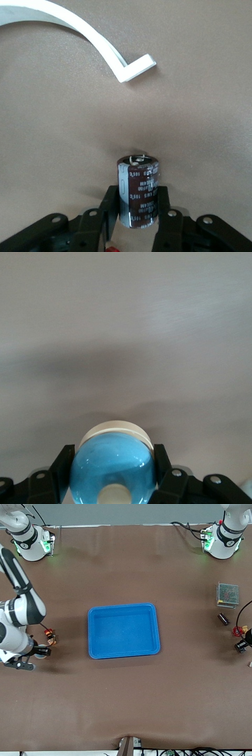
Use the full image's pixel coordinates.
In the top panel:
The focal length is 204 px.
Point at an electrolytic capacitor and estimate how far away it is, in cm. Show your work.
Position in the image: (138, 183)
Edges: (137, 155), (137, 227)
Span in pixels = 227 − 155 = 72 px
Actual span ≈ 5.1 cm
Depth = focal length × actual span / span in pixels = 204 × 5.1 / 72 = 14.4 cm
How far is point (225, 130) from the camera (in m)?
0.163
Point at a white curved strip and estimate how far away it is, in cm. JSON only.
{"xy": [107, 50], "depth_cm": 12.9}
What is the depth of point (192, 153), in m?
0.165
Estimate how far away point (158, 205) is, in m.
0.131
